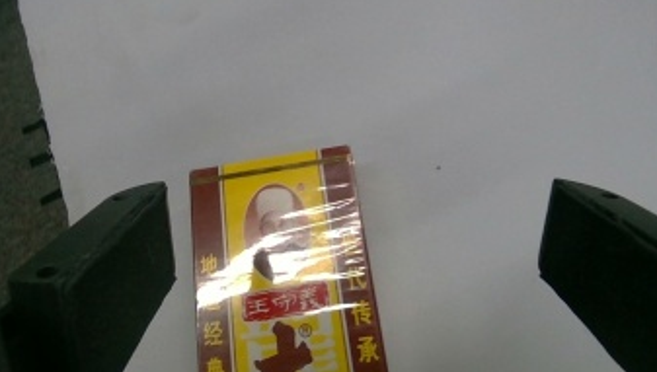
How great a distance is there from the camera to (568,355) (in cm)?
15.0

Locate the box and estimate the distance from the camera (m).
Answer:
(287, 300), 0.137 m

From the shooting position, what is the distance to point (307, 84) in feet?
0.608

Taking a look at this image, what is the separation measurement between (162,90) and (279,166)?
0.254 feet

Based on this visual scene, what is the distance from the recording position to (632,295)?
0.074 meters

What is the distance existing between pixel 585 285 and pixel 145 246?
0.285ft

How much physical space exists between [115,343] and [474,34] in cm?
18.0

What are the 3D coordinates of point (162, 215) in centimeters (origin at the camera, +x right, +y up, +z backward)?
(-3.6, -0.6, -8.9)

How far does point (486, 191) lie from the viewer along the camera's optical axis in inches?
6.58

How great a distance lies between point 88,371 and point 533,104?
17.6cm

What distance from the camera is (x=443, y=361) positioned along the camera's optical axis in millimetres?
152

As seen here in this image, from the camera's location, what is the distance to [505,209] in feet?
0.541

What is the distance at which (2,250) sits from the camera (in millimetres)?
894

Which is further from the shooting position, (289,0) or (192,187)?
(289,0)

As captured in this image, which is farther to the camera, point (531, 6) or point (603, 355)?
point (531, 6)

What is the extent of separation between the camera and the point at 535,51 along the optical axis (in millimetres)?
182

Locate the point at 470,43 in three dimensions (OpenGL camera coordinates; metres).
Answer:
(0.062, 0.062, -0.186)

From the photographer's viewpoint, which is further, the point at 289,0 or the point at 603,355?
the point at 289,0
